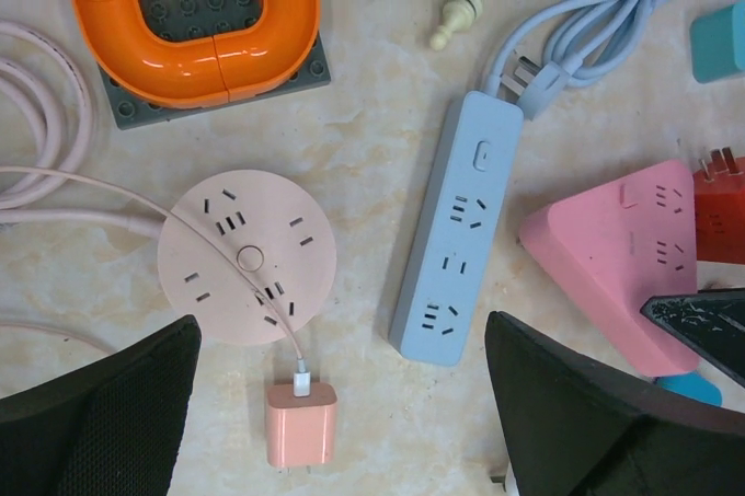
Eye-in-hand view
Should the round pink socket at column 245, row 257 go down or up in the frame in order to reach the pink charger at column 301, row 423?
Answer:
down
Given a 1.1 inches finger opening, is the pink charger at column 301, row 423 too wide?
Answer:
yes
